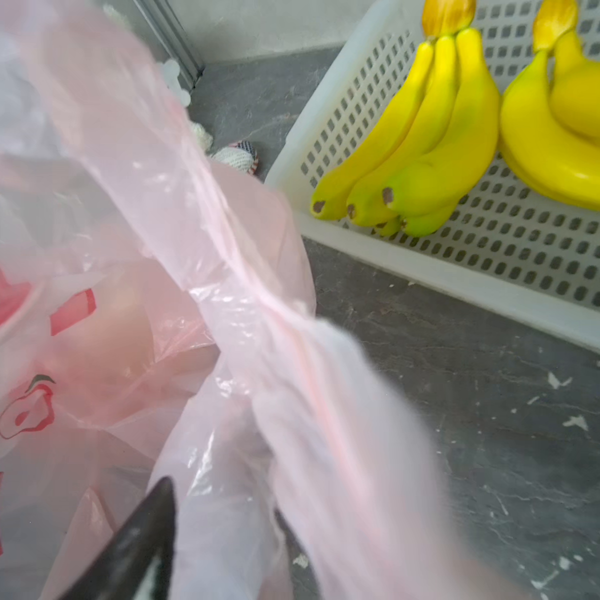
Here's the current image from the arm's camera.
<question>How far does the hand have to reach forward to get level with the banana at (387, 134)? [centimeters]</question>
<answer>23.3 cm</answer>
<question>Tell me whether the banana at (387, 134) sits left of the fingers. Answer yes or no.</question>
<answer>No</answer>
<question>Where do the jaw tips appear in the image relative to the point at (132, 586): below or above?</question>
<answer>Above</answer>
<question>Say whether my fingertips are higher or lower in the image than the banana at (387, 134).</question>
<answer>Lower</answer>
